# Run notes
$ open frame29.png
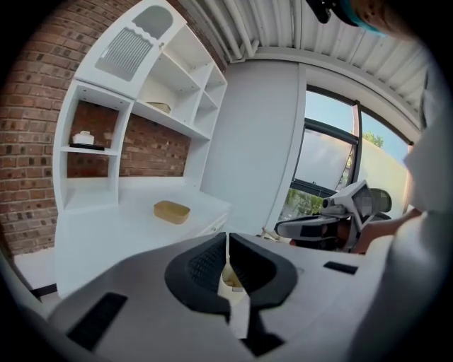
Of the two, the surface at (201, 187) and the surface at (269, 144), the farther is the surface at (201, 187).
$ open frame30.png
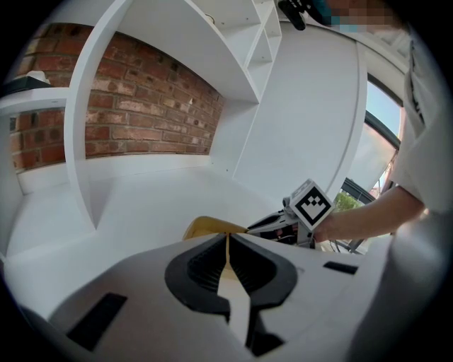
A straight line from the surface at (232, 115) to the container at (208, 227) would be 27 inches long.
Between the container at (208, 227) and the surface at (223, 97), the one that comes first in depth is the container at (208, 227).
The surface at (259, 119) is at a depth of 23 inches.
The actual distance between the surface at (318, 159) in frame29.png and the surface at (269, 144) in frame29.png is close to 32 inches.
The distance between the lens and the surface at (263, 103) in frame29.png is 43 inches.
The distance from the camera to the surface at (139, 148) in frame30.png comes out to 16 inches.
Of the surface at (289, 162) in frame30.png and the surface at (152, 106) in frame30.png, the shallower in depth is the surface at (152, 106) in frame30.png.
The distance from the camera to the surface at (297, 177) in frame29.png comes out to 52 inches.
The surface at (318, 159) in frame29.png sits 47 inches from the camera.
